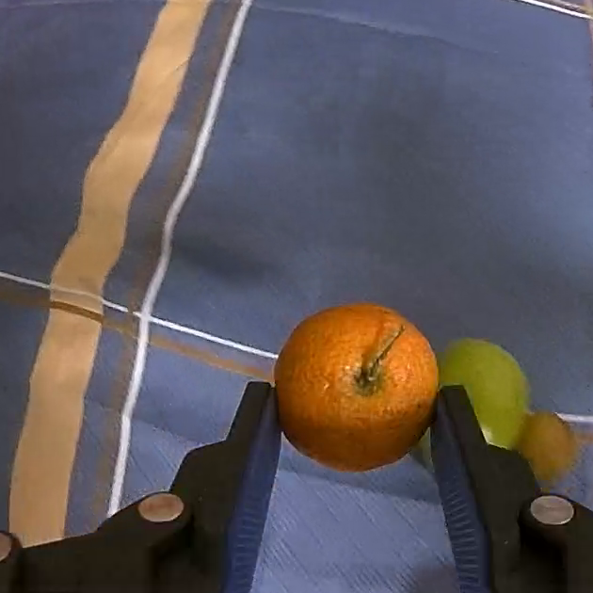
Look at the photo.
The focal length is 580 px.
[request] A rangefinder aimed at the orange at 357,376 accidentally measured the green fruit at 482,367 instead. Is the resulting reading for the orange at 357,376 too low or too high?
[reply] Too high.
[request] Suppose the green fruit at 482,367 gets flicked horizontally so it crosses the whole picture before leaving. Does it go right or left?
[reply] Left.
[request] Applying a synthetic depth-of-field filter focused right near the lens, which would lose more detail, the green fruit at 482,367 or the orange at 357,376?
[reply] The green fruit.
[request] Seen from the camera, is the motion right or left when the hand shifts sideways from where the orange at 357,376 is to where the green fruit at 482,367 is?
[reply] Right.
